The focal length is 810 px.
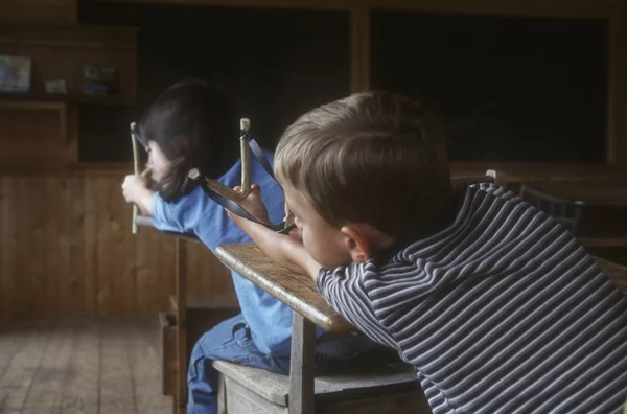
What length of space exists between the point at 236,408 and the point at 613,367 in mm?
994

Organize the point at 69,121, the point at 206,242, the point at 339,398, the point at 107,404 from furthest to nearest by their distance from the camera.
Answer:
the point at 69,121 → the point at 107,404 → the point at 206,242 → the point at 339,398

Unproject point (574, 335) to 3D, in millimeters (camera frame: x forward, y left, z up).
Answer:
(878, -281, -138)

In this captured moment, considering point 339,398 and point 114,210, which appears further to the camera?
point 114,210

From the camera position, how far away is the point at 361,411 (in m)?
1.47

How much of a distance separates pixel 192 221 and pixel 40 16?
3327 mm

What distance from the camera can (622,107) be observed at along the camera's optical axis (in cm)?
548

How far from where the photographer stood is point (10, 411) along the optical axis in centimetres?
305

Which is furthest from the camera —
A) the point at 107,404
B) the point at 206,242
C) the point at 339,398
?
the point at 107,404

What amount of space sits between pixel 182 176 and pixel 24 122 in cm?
318

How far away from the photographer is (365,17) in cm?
509

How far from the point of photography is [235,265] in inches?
51.2

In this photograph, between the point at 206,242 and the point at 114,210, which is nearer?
the point at 206,242

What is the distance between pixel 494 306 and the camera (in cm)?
89

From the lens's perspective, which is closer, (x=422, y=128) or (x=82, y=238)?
(x=422, y=128)

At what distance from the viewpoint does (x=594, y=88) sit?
5426 mm

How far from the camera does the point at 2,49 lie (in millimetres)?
4590

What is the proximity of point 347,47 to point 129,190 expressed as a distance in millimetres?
3154

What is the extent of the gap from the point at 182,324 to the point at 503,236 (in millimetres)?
1821

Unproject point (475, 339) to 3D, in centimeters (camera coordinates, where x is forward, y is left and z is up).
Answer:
(90, -18, -15)

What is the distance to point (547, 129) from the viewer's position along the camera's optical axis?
17.6 ft

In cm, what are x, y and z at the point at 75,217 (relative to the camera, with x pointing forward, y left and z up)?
(480, 140, -6)

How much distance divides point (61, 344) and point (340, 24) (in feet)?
8.26
